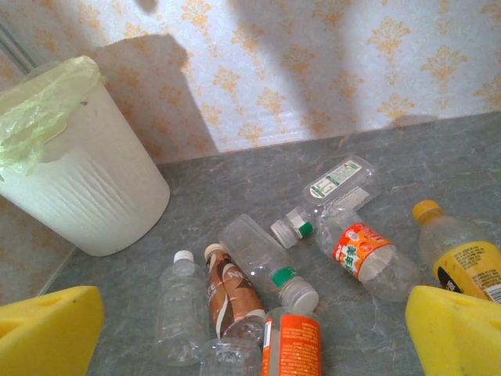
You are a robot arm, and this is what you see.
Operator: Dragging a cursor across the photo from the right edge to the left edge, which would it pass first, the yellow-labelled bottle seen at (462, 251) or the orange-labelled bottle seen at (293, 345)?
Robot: The yellow-labelled bottle
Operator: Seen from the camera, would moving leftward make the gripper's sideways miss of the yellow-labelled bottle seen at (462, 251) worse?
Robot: Yes
